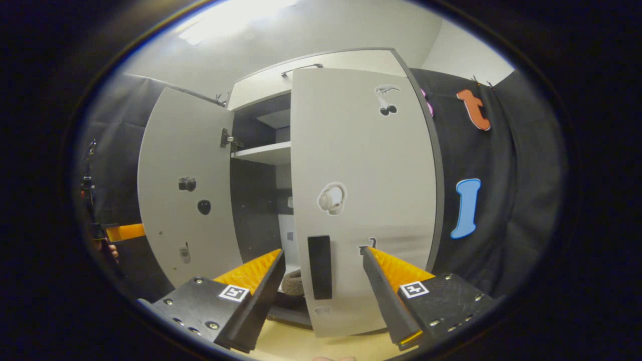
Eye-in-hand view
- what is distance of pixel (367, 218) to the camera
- Estimated at 23.4 cm.
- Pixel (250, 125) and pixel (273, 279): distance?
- Roughly 55.9 cm.
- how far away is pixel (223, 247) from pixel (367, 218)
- Approximately 38.5 cm.
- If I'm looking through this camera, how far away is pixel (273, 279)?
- Approximately 10.4 cm.
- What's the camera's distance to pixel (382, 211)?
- Maybe 23.6 cm.
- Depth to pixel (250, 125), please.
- About 50.6 cm.
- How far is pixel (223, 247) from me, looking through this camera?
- Estimated at 35.4 cm.
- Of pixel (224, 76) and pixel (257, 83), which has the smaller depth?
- Pixel (257, 83) is nearer the lens.
